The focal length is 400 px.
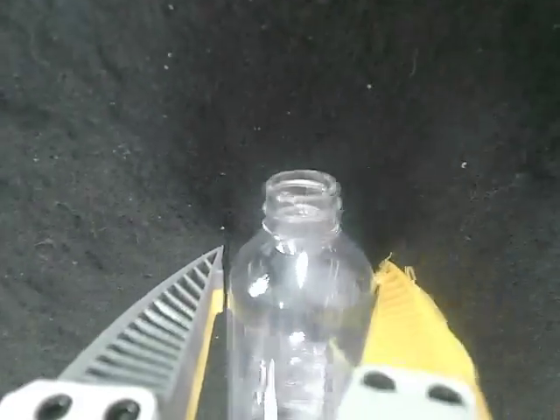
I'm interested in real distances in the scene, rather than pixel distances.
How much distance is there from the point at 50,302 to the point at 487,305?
158mm

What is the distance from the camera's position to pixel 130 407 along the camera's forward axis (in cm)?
7.0

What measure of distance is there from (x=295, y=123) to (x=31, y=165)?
83 millimetres

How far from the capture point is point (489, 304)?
0.468 feet

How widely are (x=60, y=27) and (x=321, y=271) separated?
9.8cm

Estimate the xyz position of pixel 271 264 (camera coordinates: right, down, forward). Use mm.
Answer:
(1, 17, 112)

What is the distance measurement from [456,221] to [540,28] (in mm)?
59

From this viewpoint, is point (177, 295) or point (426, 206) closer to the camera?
point (177, 295)

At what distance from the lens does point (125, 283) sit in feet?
0.46

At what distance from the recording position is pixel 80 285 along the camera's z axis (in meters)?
0.14

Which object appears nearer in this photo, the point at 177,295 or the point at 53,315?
the point at 177,295

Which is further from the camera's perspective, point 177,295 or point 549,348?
point 549,348

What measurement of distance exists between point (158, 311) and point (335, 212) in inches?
2.10

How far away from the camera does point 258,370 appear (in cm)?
11.3

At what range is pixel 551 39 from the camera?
0.349ft

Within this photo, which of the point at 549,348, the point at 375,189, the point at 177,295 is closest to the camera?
the point at 177,295

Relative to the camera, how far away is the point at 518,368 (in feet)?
0.51

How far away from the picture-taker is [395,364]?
8.3cm

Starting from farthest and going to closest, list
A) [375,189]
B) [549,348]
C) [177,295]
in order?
1. [549,348]
2. [375,189]
3. [177,295]

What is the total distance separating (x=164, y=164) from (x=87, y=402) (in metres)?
0.07

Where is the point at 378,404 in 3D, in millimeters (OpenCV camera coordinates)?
(19, 36, 71)

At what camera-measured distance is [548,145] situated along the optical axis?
11.8cm

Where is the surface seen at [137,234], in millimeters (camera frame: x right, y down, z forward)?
(-44, 10, 133)
